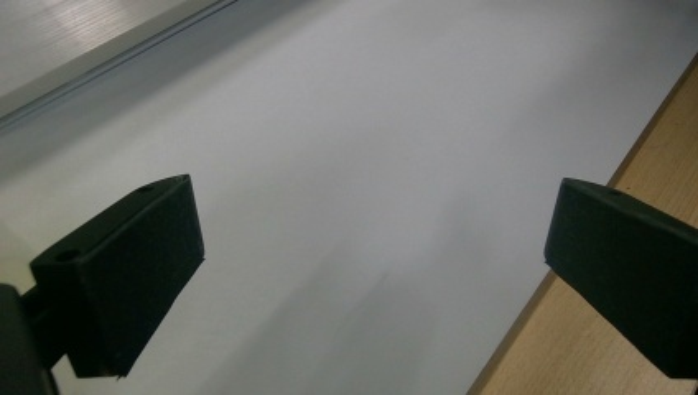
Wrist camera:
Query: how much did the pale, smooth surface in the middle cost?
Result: can't tell from the photo
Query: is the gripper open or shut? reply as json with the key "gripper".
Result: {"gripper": "open"}
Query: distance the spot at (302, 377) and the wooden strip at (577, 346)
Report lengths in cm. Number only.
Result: 9.6
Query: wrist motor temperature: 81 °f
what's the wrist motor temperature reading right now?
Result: the wrist motor temperature reads 81 °f.
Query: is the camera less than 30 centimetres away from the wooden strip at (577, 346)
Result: Yes
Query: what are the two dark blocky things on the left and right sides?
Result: the gripper's fingers
